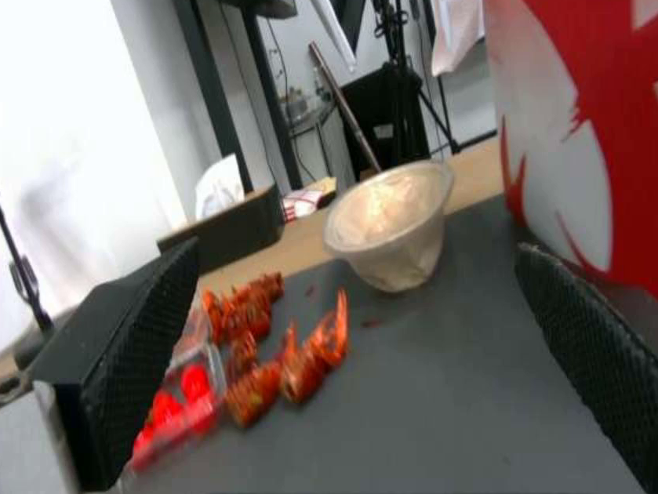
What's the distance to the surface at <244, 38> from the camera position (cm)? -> about 126.5 centimeters
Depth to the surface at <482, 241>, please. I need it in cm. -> about 43.0 centimeters
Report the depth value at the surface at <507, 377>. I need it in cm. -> about 26.7 centimeters
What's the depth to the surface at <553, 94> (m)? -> about 0.242 meters
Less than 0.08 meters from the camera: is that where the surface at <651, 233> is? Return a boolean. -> false
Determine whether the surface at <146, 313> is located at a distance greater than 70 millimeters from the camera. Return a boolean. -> true
